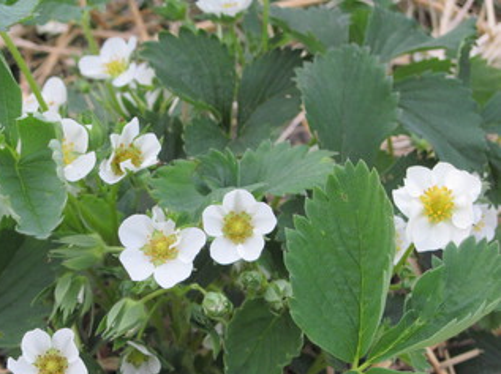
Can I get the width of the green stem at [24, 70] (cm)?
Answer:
0.3
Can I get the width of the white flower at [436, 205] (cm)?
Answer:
3.1
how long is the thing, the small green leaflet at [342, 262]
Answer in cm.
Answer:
6.1
